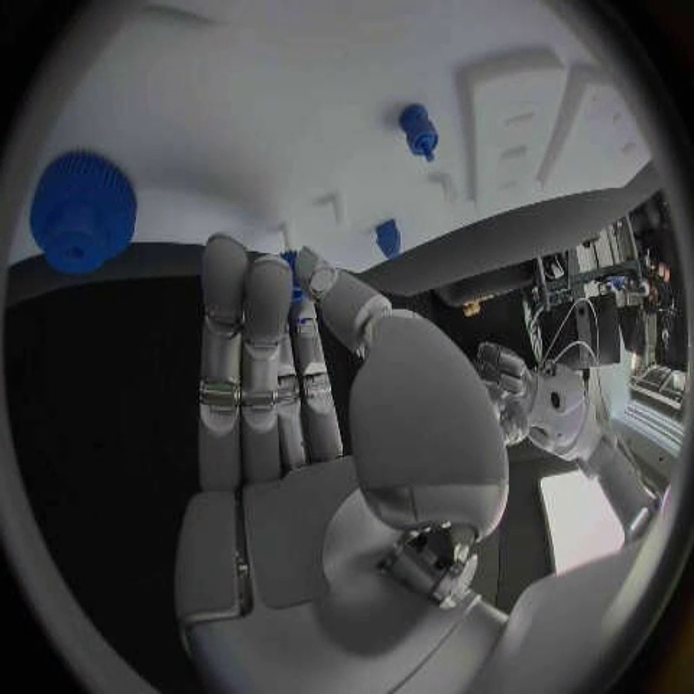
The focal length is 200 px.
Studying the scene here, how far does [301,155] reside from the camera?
76 millimetres

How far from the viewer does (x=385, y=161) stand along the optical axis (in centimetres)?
8.8

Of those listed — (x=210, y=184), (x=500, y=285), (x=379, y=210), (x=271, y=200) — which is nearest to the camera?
(x=210, y=184)

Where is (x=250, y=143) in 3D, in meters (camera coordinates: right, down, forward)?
(-0.038, -0.069, 0.061)

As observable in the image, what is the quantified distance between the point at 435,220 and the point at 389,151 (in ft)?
0.34

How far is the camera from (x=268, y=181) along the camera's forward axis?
0.09 metres

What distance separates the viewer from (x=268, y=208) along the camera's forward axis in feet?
0.34

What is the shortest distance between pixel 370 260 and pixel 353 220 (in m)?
0.10

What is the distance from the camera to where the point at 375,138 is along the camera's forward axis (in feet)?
0.24

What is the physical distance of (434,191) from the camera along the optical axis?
11.8 centimetres

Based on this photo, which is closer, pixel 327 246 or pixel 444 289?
pixel 327 246

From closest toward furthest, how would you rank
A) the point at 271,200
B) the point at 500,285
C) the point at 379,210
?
the point at 271,200 → the point at 379,210 → the point at 500,285

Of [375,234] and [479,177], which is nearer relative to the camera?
[479,177]

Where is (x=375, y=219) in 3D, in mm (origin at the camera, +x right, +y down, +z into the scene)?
(28, -83, 145)

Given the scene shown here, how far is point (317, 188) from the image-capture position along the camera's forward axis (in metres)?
0.10

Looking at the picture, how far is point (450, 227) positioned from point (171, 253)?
10.35 inches

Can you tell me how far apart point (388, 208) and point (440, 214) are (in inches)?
2.32

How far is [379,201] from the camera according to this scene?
0.12 metres

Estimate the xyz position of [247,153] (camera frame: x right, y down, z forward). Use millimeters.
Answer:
(-41, -69, 65)

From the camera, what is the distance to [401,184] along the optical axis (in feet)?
0.36

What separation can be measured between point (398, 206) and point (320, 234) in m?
0.07

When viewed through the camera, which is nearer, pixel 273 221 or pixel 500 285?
pixel 273 221

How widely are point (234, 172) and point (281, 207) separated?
0.125 feet
